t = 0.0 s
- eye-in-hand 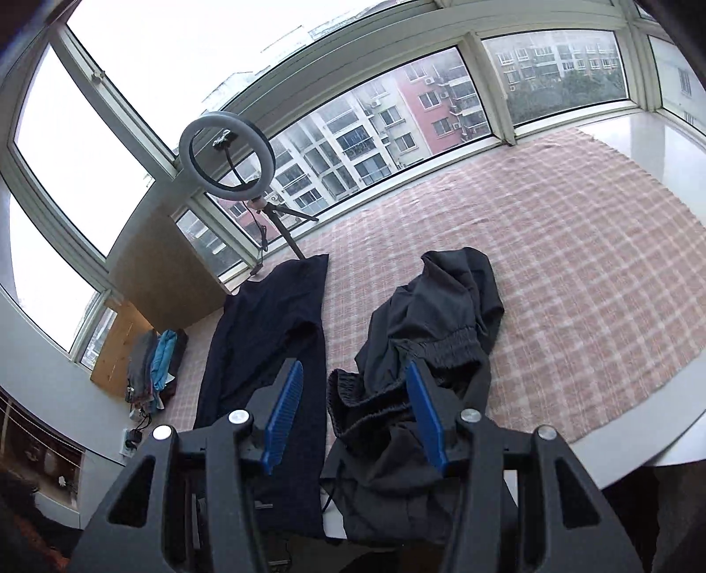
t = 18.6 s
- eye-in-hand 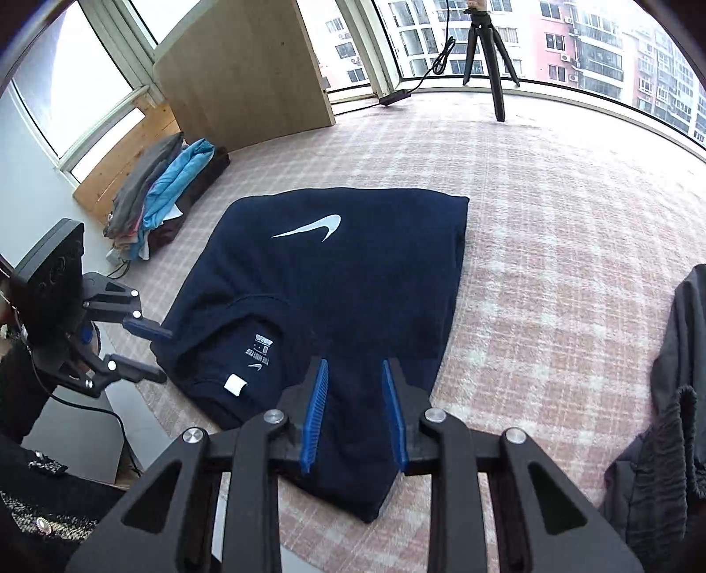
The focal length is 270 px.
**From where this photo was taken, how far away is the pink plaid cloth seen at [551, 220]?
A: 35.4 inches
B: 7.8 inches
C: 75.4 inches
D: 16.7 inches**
B

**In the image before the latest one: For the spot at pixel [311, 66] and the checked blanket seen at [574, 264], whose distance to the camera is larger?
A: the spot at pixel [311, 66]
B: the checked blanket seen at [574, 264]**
A

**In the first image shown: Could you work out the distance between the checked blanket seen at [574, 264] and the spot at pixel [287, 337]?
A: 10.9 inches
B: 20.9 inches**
B

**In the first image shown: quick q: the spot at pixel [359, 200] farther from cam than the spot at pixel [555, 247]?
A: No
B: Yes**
B

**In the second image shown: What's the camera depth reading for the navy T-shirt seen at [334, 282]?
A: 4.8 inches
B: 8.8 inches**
B

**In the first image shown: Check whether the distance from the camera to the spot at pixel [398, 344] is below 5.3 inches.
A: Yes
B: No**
B

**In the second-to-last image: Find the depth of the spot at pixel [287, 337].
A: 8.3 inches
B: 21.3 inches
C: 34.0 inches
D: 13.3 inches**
B

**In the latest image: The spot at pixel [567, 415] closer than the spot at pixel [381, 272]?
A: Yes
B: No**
A

